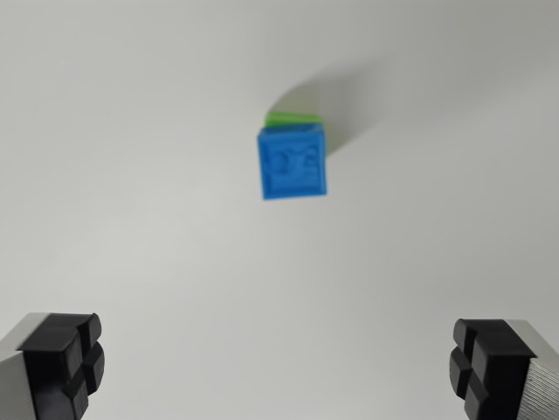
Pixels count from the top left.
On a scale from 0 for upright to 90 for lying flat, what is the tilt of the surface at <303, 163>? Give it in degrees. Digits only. 85
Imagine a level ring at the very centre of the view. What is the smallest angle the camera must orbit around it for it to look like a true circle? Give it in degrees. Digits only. 17
